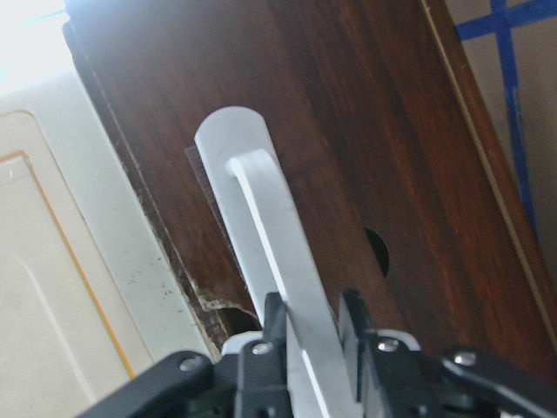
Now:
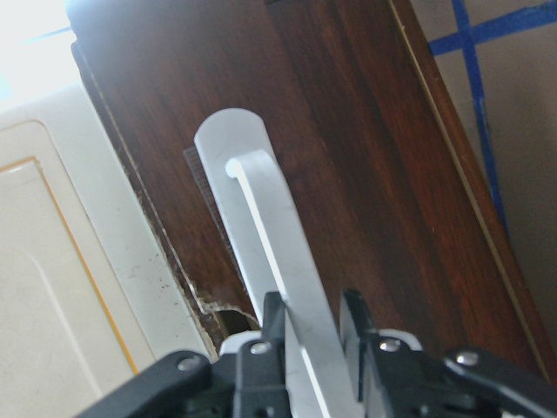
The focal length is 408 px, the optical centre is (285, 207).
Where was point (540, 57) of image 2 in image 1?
out of view
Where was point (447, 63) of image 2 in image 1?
[477, 48]
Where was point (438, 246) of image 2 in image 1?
[461, 249]
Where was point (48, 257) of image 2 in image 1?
[40, 261]
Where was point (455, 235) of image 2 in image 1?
[480, 236]
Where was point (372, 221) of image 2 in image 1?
[391, 222]
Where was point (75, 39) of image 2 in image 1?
[65, 20]
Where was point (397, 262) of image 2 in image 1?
[418, 266]
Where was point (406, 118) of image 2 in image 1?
[430, 109]
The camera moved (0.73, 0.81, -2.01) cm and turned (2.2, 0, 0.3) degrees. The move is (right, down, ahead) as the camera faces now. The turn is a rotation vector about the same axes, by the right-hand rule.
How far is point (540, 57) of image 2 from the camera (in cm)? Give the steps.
Match in image 1: out of view, so can't triangulate
Depth ≈ 20.2 cm
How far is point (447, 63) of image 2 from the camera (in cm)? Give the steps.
Match in image 1: (477, 48)
Lens distortion: small
With the camera's turn undone = (477, 48) rotated by (-2.2, 0, -0.3) degrees = (474, 65)
Disparity in x = 474 - 447 = 27 px
Pixels from centre = 474 - 285 = 189 px
Depth = (focal length × move right - pixels from centre × move ahead) / disparity = (408 × 0.73 - 189 × (-2.01)) / 27 = (297.84 - (-379.89)) / 27 = 677.73 / 27 = 25.1 cm
